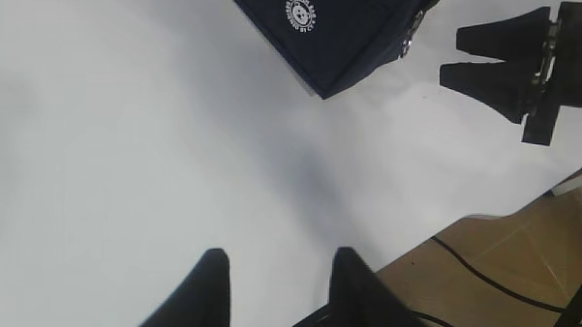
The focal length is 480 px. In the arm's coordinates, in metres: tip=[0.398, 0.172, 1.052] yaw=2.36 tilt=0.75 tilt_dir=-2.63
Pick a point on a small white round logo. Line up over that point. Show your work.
Small white round logo: at (298, 8)
Going straight down, the gripper lands at: (182, 315)
Error right in the picture ≈ 0.082 m
Error up in the picture ≈ 0.271 m
Picture right, in the arm's axes = (cos(yaw), sin(yaw)) = (cos(2.36), sin(2.36)) = (-0.710, 0.704)
Picture up, in the arm's axes = (-sin(yaw), cos(yaw)) = (-0.704, -0.710)
Move = error right × picture right + error up × picture up = 0.082 × (-0.710, 0.704) + 0.271 × (-0.704, -0.710) = (-0.249, -0.135) m
Target = tip + move = (0.398, 0.172) + (-0.249, -0.135) = (0.149, 0.037) m
Length of the move = √((-0.249)² + (-0.135)²) = 0.283 m
Lined up before the move (within 0.02 m)? 0.283 ≥ 0.02, so no
